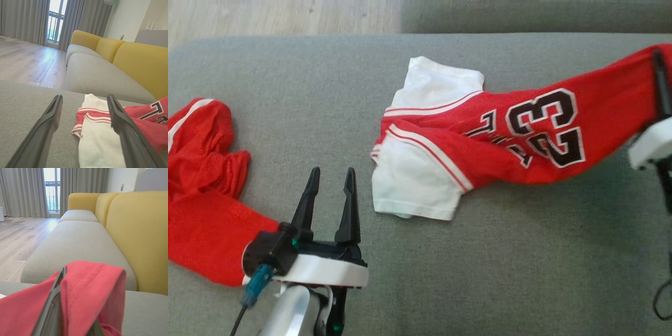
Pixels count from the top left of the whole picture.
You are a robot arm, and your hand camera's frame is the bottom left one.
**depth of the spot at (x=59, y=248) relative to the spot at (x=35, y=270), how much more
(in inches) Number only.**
6.6

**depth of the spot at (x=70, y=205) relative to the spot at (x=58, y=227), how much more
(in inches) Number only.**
55.0

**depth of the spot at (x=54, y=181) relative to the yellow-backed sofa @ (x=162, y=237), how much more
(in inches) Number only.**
108.0

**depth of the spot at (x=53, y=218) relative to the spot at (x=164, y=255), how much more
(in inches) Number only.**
112.3

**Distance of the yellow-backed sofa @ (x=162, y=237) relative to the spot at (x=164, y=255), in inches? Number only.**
2.6

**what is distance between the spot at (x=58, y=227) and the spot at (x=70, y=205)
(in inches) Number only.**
62.6

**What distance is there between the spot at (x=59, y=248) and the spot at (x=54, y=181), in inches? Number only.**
128.4

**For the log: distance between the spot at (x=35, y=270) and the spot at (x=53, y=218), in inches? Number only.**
121.0

